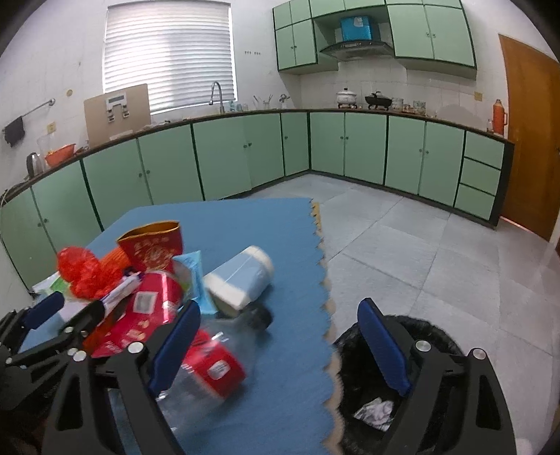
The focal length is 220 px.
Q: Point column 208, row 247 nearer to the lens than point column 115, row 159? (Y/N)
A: Y
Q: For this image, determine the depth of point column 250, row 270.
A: 0.25 metres
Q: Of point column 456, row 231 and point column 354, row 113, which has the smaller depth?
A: point column 456, row 231
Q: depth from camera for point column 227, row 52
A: 1.89 metres
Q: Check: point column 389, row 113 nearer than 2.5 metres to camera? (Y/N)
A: Y
